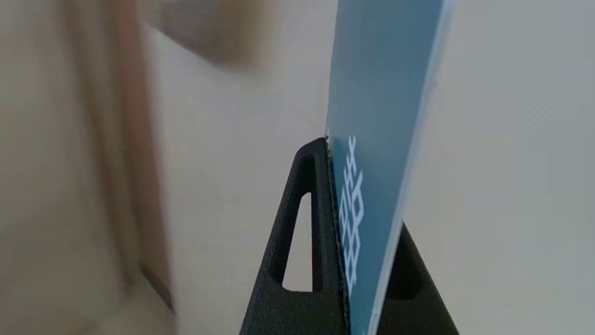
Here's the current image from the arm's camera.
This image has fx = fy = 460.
Distance of the surface at 106,328 from the lens?
a) 1.011m
b) 0.098m
c) 0.214m
d) 0.465m
Answer:
a
From where the camera sits, does the surface at 575,160 lie nearer than the surface at 59,268?
a) Yes
b) No
Answer:
a
Estimate the distance from the camera to the surface at 487,246.
a) 0.236m
b) 0.463m
Answer:
a
How much larger is the depth of the surface at 59,314 than that of the surface at 43,239?
a) 0.066m
b) 0.033m
c) 0.134m
d) 0.016m
Answer:
c
depth from camera for the surface at 592,274
a) 0.204m
b) 0.128m
Answer:
a
how far is the surface at 43,239 from the surface at 59,268 in real life
a) 0.097m
b) 0.063m
Answer:
a
